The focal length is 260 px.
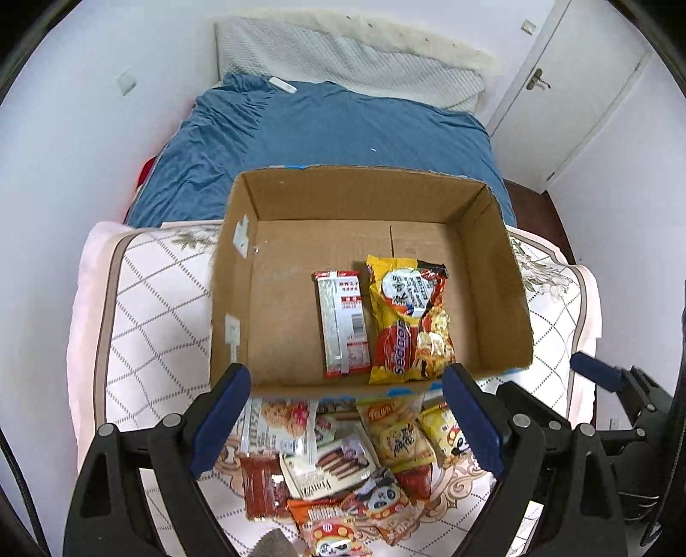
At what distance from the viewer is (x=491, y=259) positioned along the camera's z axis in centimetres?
31.1

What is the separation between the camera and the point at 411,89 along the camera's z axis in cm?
106.8

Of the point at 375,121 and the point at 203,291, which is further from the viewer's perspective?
the point at 375,121

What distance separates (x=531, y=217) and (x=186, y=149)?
2.164 meters

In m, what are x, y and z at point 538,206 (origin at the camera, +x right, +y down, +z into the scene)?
(1.585, -0.669, 1.657)

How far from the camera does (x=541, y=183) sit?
5.366ft

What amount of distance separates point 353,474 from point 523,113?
6.361ft

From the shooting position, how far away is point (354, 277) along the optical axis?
0.350 meters

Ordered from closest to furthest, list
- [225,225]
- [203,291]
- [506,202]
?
[225,225] < [203,291] < [506,202]

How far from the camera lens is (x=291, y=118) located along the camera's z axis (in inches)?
36.68

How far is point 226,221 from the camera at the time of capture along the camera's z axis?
26.1 cm

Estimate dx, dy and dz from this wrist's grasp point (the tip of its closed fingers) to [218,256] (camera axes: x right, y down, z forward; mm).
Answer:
(-128, -68, 117)

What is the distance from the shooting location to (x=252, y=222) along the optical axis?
0.341 metres

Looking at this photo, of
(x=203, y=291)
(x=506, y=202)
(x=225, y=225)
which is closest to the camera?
(x=225, y=225)

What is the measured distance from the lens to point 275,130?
89.9 cm

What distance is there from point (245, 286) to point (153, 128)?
912 mm

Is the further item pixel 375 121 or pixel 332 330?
pixel 375 121

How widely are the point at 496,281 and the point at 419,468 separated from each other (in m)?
0.255

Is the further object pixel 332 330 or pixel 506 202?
pixel 506 202

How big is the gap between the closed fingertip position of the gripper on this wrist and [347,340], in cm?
19.1

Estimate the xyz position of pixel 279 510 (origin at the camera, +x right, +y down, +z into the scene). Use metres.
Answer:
(-0.075, 0.258, 0.221)

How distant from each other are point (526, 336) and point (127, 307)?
1.671ft

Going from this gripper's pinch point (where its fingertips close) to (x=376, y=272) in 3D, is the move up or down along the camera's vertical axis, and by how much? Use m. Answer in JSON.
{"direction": "up", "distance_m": 0.055}

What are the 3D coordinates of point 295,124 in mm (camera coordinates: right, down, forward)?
(-200, -673, 922)

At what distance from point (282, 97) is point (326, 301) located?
1.144 metres

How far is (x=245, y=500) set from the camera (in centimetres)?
21.9

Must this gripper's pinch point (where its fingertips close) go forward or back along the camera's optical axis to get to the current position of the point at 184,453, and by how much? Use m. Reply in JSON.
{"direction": "back", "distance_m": 0.074}
